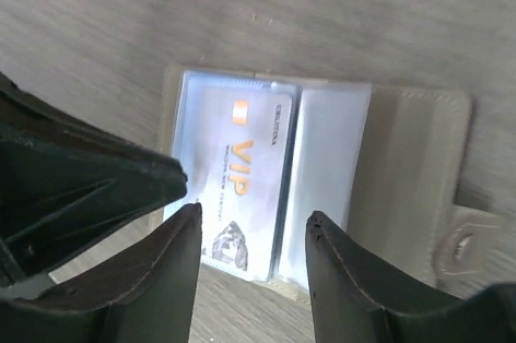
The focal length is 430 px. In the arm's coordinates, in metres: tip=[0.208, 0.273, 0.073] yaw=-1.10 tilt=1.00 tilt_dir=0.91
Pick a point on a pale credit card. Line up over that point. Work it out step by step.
Pale credit card: at (232, 144)
Spot straight below the gripper: (322, 205)
Error right in the image ~ -0.045 m
Error up in the image ~ 0.028 m
Image right, in the arm's axes = (cos(yaw), sin(yaw)) = (cos(-1.10), sin(-1.10)) = (0.454, -0.891)
Image up, in the arm's axes = (-sin(yaw), cos(yaw)) = (0.891, 0.454)
Move = error right * image right + error up * image up = -0.045 * (0.454, -0.891) + 0.028 * (0.891, 0.454) = (0.005, 0.053) m
Target = tip + move = (0.208, 0.273) + (0.005, 0.053) = (0.213, 0.326) m
Distance to move = sqrt(0.005**2 + 0.053**2) = 0.053 m
Lined up already (within 0.02 m)? 0.053 >= 0.02, so no
